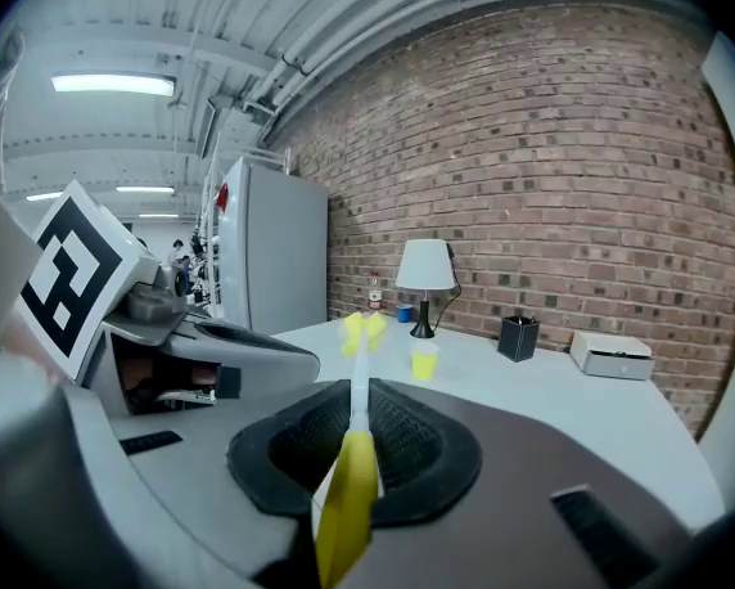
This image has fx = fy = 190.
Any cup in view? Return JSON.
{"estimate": true}
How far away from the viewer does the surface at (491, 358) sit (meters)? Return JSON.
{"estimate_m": 0.533}
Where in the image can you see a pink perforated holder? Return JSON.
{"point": null}
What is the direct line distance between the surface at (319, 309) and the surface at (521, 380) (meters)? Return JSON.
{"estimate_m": 1.039}
